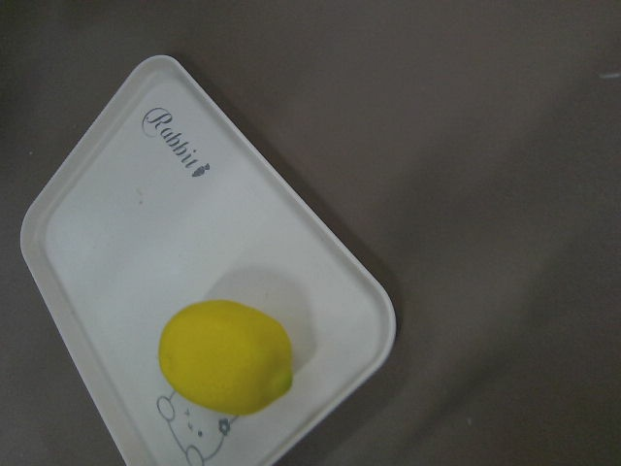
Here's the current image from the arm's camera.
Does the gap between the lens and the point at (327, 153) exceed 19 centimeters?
yes

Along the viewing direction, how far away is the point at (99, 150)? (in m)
The point at (99, 150) sits about 0.389 meters away.

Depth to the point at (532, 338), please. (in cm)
Roughly 23.0 centimeters.

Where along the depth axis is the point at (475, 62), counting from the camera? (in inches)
Looks like 10.3 inches.

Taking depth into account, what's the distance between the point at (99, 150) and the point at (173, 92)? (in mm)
Approximately 88 millimeters.

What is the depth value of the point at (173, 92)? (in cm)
It's 36.3 centimeters away.

